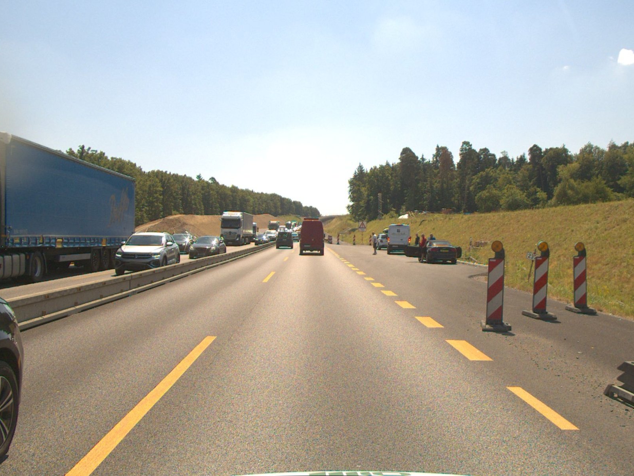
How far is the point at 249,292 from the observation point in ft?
57.4

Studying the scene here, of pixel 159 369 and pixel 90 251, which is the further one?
pixel 90 251

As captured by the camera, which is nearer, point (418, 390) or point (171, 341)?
point (418, 390)

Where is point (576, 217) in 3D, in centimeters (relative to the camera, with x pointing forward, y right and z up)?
(3406, 1387, 102)

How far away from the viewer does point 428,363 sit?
789 centimetres

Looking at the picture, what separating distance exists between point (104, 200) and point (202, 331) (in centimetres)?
1766

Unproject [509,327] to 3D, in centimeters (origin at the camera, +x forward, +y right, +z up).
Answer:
(1085, 327, -145)

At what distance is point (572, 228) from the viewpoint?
32451 millimetres

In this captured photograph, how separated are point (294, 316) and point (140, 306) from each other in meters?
3.73

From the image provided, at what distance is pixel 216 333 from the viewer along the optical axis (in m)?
10.1

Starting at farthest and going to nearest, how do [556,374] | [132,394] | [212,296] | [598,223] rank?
[598,223], [212,296], [556,374], [132,394]

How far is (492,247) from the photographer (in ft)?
138

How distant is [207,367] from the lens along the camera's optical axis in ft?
24.6

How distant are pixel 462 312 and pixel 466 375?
6298 millimetres

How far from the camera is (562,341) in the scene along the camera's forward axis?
385 inches

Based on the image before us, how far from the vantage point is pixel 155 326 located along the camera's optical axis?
35.7 feet

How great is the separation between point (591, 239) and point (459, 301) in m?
14.9

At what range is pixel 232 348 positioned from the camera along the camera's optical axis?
28.6ft

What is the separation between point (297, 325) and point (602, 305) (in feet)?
28.9

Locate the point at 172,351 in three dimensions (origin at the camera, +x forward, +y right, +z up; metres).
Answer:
(8.51, -1.90, -1.43)

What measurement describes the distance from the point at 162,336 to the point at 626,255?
18.4 metres

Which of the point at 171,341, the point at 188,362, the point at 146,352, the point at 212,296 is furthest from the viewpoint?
the point at 212,296

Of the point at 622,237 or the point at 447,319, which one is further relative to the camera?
the point at 622,237
